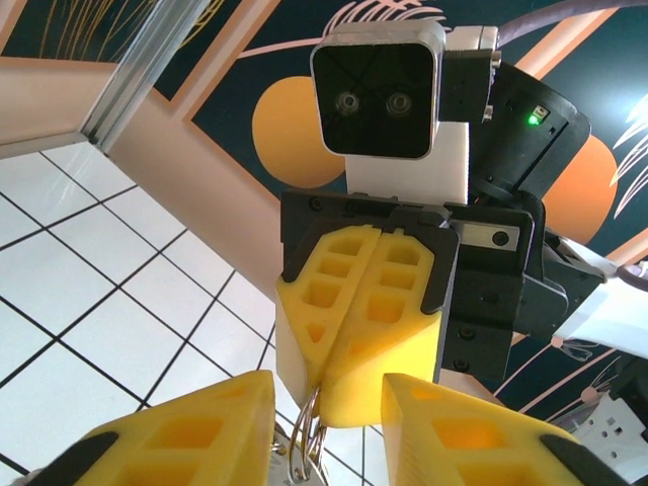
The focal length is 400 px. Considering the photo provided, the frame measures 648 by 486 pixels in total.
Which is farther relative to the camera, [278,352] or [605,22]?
[605,22]

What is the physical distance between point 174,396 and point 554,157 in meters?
0.400

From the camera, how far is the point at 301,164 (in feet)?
2.185

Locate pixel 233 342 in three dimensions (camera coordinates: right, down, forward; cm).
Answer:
(-11.8, 13.0, 53.4)

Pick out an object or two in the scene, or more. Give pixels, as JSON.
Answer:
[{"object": "keyring", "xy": [304, 451]}]

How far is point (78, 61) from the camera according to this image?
0.509 meters

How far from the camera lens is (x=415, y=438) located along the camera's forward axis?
0.063 m

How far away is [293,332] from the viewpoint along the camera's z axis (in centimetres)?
10.8

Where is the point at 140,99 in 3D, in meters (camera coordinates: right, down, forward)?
(-0.293, -0.235, 0.641)

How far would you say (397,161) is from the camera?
0.528 feet

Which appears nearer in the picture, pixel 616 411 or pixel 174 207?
pixel 616 411

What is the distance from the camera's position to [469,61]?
129mm

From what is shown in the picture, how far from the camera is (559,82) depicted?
578 mm

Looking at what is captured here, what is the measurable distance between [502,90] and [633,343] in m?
0.219

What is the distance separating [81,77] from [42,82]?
6.8cm

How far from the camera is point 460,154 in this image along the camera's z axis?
6.00 inches

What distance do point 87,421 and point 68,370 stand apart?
50mm
